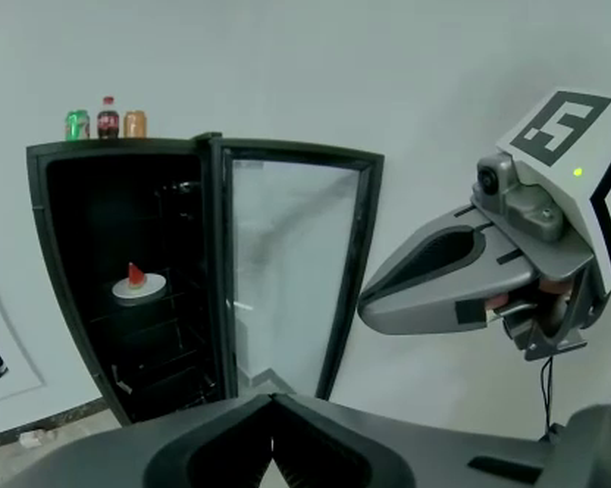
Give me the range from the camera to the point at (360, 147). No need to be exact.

57 cm.

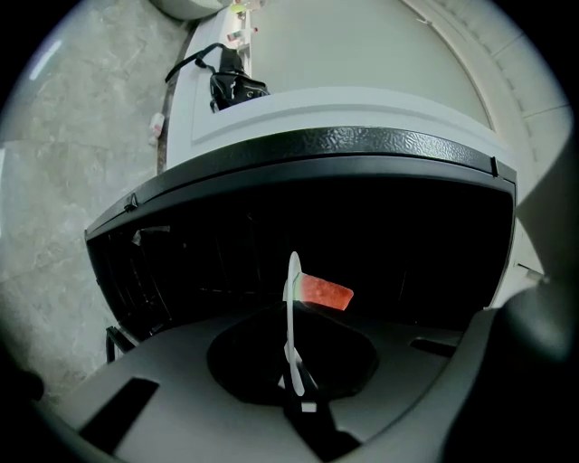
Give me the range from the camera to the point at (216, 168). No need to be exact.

8 cm.

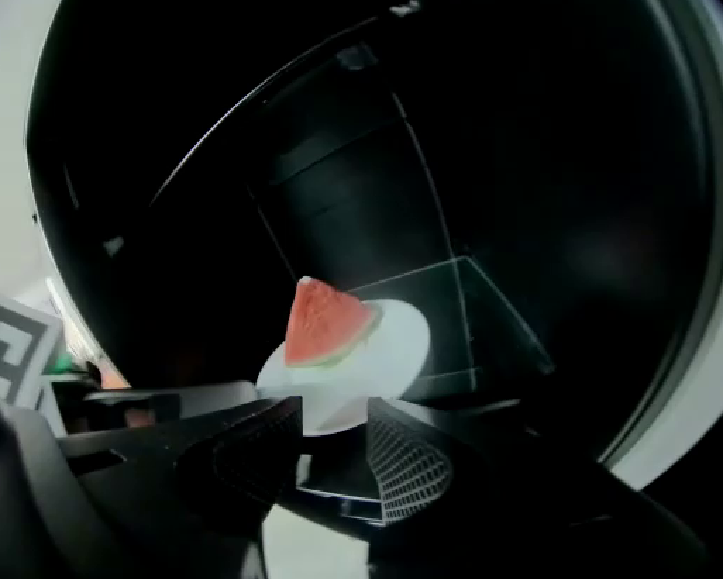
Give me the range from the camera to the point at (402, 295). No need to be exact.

36 cm.

